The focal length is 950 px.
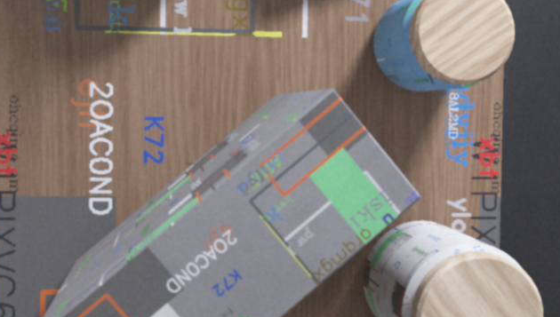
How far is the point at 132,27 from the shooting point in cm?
58.7

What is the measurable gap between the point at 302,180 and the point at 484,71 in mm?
167

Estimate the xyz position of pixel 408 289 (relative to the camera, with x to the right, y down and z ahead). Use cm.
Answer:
(6.8, 7.0, 50.5)

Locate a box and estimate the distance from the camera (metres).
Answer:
[232, 237], 0.390 metres

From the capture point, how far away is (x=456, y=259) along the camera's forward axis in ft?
1.61

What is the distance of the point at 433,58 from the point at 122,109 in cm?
19.9

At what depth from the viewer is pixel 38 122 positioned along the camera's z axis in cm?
58.3

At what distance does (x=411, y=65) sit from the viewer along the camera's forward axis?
0.53m

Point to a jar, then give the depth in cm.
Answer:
(451, 293), 48.8 cm

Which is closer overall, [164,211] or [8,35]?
[164,211]

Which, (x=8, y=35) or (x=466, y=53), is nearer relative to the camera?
(x=466, y=53)

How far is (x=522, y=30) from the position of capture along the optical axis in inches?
49.95

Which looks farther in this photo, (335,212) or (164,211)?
(164,211)

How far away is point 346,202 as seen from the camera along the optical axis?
395 millimetres

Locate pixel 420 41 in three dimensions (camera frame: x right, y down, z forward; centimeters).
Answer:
(7.5, -6.3, 50.7)

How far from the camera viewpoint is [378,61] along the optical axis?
598 mm

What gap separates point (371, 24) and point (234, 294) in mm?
267

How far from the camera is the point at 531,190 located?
4.207 feet

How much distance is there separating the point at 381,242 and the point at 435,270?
0.340 feet
